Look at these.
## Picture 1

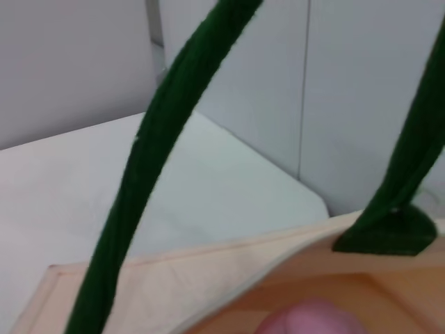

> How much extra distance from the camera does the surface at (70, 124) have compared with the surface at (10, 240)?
0.265 metres
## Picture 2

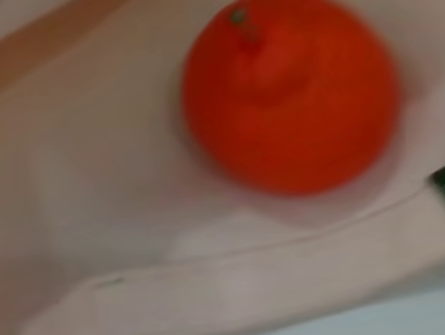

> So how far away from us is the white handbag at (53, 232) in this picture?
0.331 metres
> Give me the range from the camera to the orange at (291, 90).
0.304 metres
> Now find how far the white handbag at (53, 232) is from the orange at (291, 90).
0.112 metres
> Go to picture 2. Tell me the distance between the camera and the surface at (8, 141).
0.359 metres
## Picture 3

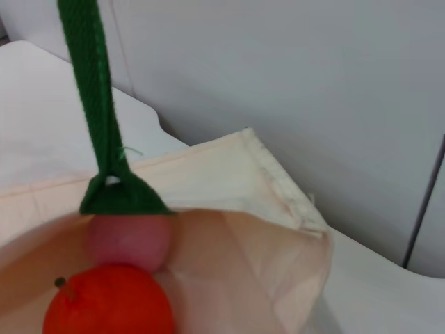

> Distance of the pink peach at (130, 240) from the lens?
0.339 metres
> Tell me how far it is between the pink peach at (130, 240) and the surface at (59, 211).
0.097 metres
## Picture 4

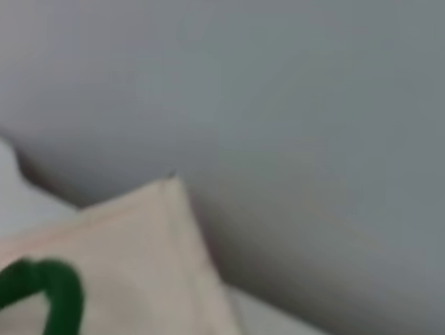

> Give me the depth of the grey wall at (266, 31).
0.348 metres
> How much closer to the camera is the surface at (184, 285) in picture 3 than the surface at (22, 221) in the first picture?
0.144 metres
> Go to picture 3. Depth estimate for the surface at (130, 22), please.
0.482 metres
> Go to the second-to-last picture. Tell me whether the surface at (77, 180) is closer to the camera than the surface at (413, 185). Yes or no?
No
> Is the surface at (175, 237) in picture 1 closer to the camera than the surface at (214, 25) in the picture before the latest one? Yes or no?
No
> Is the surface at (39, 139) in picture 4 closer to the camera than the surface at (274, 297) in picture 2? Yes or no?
No
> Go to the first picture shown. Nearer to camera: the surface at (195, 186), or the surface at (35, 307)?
The surface at (35, 307)
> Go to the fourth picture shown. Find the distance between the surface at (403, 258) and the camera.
0.362 metres
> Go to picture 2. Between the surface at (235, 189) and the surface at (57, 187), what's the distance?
0.075 metres
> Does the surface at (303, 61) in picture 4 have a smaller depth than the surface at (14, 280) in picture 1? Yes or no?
Yes
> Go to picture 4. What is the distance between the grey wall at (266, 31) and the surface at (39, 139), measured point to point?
0.235 metres
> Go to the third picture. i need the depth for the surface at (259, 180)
0.391 metres
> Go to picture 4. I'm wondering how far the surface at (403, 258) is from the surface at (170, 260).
0.119 metres
